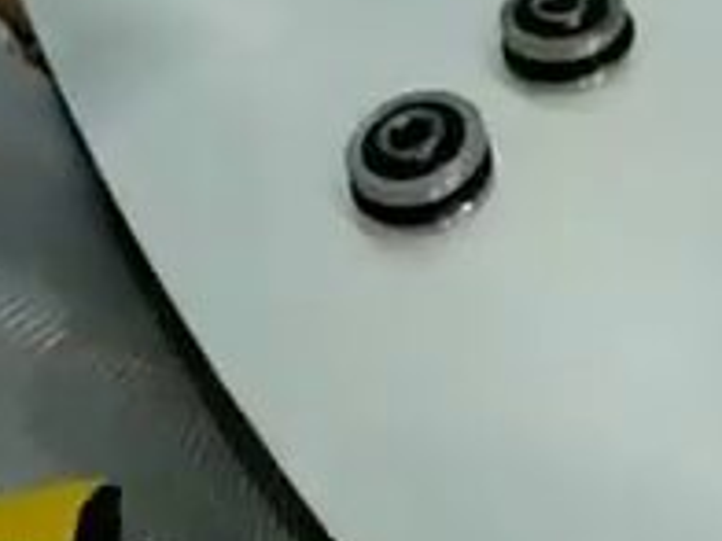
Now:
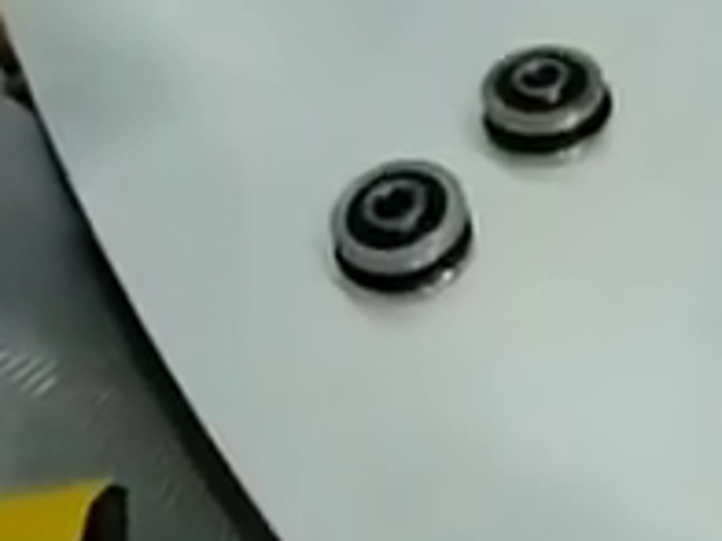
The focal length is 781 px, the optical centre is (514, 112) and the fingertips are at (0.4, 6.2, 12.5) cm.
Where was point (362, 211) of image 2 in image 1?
[378, 143]
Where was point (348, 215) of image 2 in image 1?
[363, 147]
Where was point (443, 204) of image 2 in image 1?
[462, 133]
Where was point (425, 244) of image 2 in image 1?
[443, 174]
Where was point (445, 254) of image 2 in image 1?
[464, 184]
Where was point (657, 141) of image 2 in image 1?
[679, 71]
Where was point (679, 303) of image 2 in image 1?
[707, 232]
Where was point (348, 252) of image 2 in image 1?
[363, 185]
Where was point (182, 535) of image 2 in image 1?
[197, 488]
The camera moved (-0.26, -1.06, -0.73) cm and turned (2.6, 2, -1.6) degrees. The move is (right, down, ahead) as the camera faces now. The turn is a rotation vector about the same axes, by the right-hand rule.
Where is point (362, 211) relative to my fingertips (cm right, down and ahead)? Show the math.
Same point in image 1: (378, 143)
Lens distortion: too large to triangulate
Depth by eye ~ 23.0 cm
Right of the camera = (x - centre x) * depth / focal length = (362 - 514) * 23.0 / 781 = -4.5 cm
Down from the camera = (y - centre y) * depth / focal length = (211 - 112) * 23.0 / 781 = 2.9 cm
From the fingertips = (right, down, depth) - fingertips = (-4.5, 2.9, 23.0) - (0.4, 6.2, 12.5) = (-4.9, -3.3, 10.5) cm
Between the fingers? no
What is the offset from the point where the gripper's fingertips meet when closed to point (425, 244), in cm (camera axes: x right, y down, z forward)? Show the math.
Same point in image 1: (443, 174)
Lens distortion: small
With the camera's turn undone = (443, 174) rotated by (-2.6, -2, 1.6) degrees = (413, 208)
Shift in y = 208 - 244 = -36 px
Pixels from centre = 208 - 112 = 96 px
Depth = (focal length * move down - pixels from centre * move ahead) / shift = (781 * (-1.06) - 96 * (-0.73)) / (-36) = (-827.86 - (-70.08)) / (-36) = -757.78 / (-36) = 21.0 cm
Right of the camera = (x - centre x) * depth / focal length = (425 - 514) * 21.0 / 781 = -2.4 cm
Down from the camera = (y - centre y) * depth / focal length = (244 - 112) * 21.0 / 781 = 3.5 cm
From the fingertips = (right, down, depth) - fingertips = (-2.4, 3.5, 21.0) - (0.4, 6.2, 12.5) = (-2.8, -2.7, 8.5) cm
Between the fingers? no
